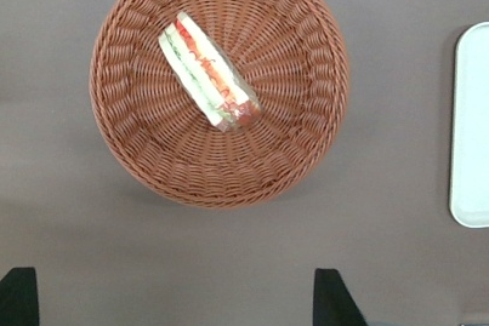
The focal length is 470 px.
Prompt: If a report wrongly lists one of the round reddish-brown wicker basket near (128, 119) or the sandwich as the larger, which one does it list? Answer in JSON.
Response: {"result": "the sandwich"}

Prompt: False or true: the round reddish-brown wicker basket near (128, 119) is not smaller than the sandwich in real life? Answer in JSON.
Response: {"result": "true"}

